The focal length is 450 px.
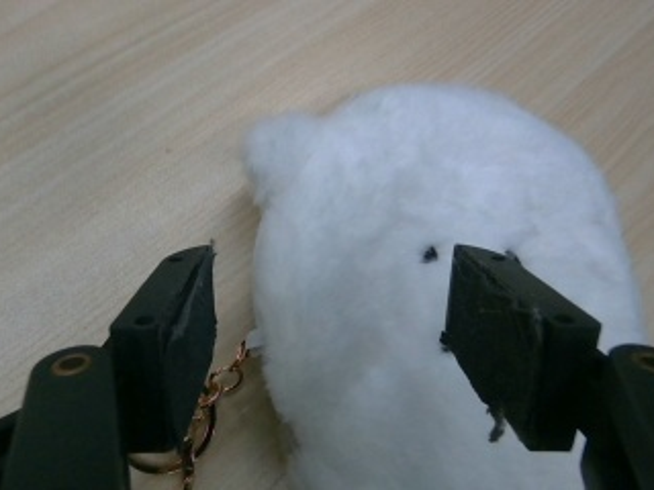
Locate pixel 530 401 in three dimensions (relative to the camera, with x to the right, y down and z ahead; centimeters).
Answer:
(3.2, 2.5, 7.3)

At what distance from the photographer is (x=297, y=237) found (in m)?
0.134

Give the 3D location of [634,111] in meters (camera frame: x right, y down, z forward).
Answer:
(0.135, -0.059, 0.203)

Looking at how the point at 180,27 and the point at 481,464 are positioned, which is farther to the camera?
the point at 180,27

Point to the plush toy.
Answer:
(434, 307)

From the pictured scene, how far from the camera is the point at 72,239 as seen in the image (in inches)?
5.20

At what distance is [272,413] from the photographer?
136mm

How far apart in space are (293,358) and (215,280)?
0.036 m

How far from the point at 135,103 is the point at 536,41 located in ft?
0.556

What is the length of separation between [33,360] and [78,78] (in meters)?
0.093

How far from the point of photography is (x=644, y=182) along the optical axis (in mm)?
195

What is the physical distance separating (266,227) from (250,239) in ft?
0.043

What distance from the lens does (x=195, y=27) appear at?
0.160 meters

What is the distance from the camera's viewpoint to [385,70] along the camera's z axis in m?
0.176

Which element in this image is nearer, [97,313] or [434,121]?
[97,313]

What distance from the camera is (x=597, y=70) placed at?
20.4 cm

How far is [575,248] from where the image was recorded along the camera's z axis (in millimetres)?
155
